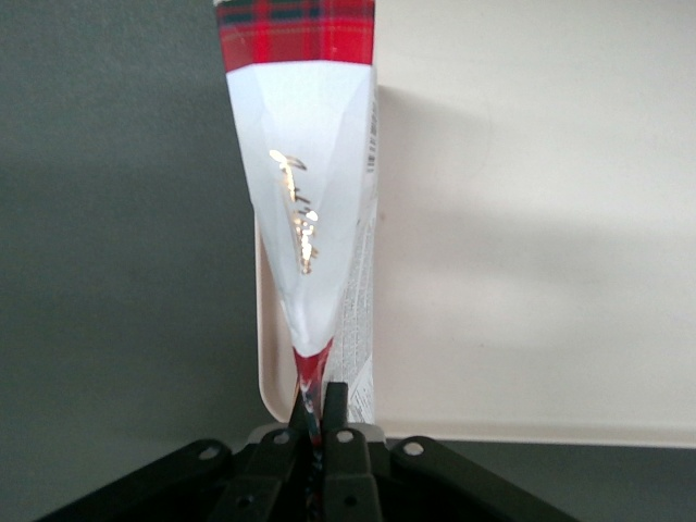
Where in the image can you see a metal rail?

There isn't a metal rail in this view.

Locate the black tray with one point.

I can't find the black tray in this picture.

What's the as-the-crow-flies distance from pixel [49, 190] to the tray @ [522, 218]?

26 centimetres

